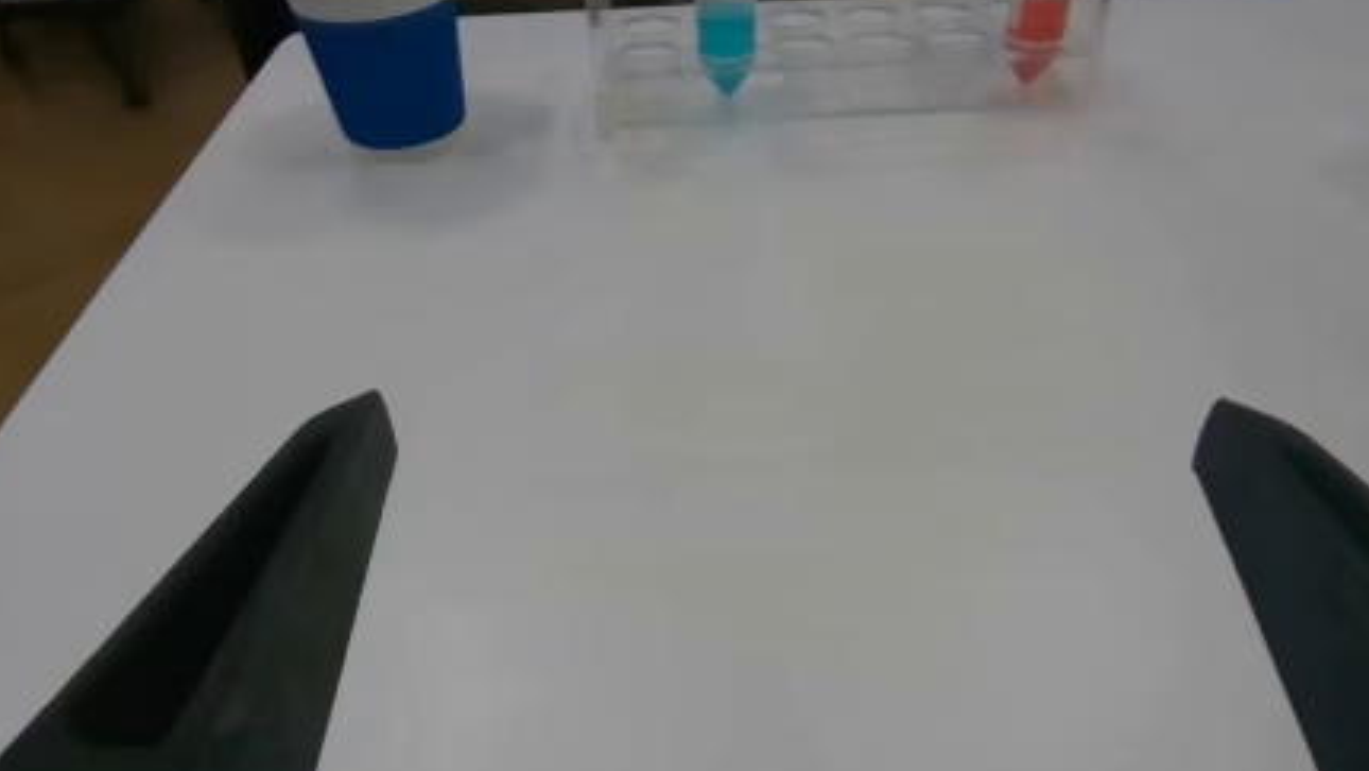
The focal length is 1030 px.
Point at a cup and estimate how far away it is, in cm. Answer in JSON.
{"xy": [367, 62], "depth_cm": 44.6}
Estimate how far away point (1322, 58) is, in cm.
53.6
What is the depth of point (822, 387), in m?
0.354
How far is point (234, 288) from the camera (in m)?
0.411
